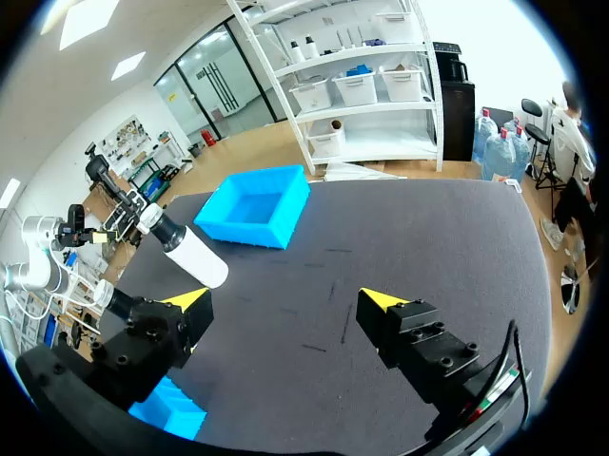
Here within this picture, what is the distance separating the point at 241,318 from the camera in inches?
11.97

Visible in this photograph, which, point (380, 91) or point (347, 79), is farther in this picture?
point (380, 91)

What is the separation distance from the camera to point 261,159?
101.13 inches

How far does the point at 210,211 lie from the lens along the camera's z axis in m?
0.46

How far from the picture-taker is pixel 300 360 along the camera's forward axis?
0.747 ft

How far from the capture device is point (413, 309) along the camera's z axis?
0.222 feet

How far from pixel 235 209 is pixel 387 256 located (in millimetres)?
386

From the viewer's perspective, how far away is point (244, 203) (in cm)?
51.7

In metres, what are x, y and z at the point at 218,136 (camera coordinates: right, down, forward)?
(-1.724, -1.986, 4.110)

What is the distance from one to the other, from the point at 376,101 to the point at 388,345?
142.8cm

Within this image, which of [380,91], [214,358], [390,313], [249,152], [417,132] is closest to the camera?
[390,313]

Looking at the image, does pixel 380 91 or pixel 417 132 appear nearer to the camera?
pixel 380 91

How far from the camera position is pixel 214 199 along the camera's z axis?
0.47 m

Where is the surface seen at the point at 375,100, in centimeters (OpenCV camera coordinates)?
(54.2, -81.1, 107.3)

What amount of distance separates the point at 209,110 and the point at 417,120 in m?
4.01

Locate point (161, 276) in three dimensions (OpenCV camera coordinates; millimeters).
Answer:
(-375, 155, 468)

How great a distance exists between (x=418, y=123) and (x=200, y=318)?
1.97 meters

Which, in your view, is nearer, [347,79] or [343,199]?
[343,199]

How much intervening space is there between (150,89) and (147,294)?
540.2cm

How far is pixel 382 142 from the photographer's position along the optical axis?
1475mm

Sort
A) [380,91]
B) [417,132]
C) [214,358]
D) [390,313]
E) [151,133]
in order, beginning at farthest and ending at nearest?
1. [151,133]
2. [417,132]
3. [380,91]
4. [214,358]
5. [390,313]

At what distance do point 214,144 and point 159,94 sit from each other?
7.314 ft

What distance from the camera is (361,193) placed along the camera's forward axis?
1.284ft
